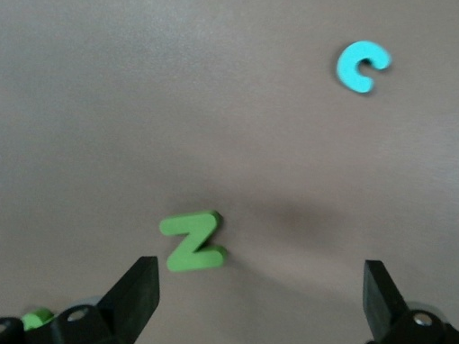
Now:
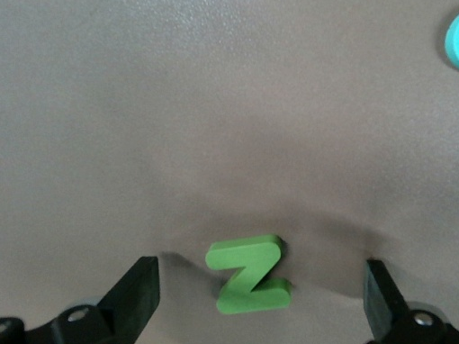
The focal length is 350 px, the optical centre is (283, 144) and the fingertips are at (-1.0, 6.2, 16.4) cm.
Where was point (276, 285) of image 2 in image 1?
[214, 249]
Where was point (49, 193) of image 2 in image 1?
[45, 175]
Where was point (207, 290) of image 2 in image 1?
[160, 250]
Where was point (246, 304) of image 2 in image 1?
[189, 263]
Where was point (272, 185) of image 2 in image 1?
[213, 172]
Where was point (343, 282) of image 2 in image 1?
[265, 249]
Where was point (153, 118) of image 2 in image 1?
[126, 119]
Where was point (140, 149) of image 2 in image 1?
[116, 142]
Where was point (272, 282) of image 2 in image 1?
[211, 247]
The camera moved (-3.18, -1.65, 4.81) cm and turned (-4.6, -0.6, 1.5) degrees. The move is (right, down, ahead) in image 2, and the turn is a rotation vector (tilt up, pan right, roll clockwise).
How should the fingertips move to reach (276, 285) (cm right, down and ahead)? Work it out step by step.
In image 1: (214, 249)
Lens distortion: small
Corrected for the turn = (214, 249) rotated by (4.6, 0.6, -1.5) degrees = (222, 221)
Parallax in y = 221 - 285 = -64 px
Pixels from centre = 221 - 144 = 77 px
Depth = (focal length * move down - pixels from centre * move ahead) / parallax = (350 * (-1.65) - 77 * 4.81) / (-64) = (-577.5 - 370.37) / (-64) = -947.87 / (-64) = 14.8 cm
Right of the camera = (x - centre x) * depth / focal length = (276 - 283) * 14.8 / 350 = -0.3 cm
Down from the camera = (y - centre y) * depth / focal length = (285 - 144) * 14.8 / 350 = 6.0 cm
From the fingertips = (right, down, depth) - fingertips = (-0.3, 6.0, 14.8) - (-1.0, 6.2, 16.4) = (0.7, -0.2, -1.6) cm
Would the fingertips close on that exact spot? yes
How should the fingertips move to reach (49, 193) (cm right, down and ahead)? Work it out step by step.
In image 1: (45, 175)
Lens distortion: small
Corrected for the turn = (45, 175) rotated by (4.6, 0.6, -1.5) degrees = (52, 153)
Parallax in y = 153 - 193 = -40 px
Pixels from centre = 153 - 144 = 9 px
Depth = (focal length * move down - pixels from centre * move ahead) / parallax = (350 * (-1.65) - 9 * 4.81) / (-40) = (-577.5 - 43.29) / (-40) = -620.79 / (-40) = 15.5 cm
Right of the camera = (x - centre x) * depth / focal length = (49 - 283) * 15.5 / 350 = -10.4 cm
Down from the camera = (y - centre y) * depth / focal length = (193 - 144) * 15.5 / 350 = 2.2 cm
From the fingertips = (right, down, depth) - fingertips = (-10.4, 2.2, 15.5) - (-1.0, 6.2, 16.4) = (-9.4, -4.0, -0.9) cm
Would the fingertips close on that exact spot? no
